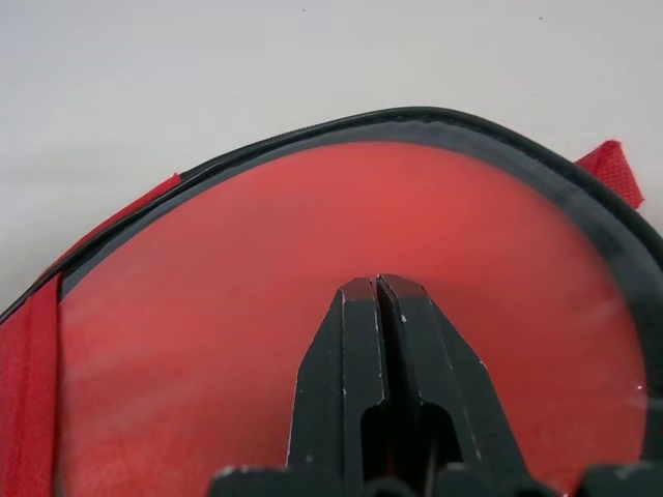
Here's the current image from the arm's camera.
How far from the camera would you say the spot at [568, 178] is?
Answer: 11.4cm.
Distance of the spot at [409, 295] relative to the spot at [568, 178]?
Answer: 6.9cm.
need distance the spot at [544, 436] to the spot at [85, 317]
Answer: 13.0cm.
From the camera, how far is the spot at [409, 295]?
Answer: 8.0cm.
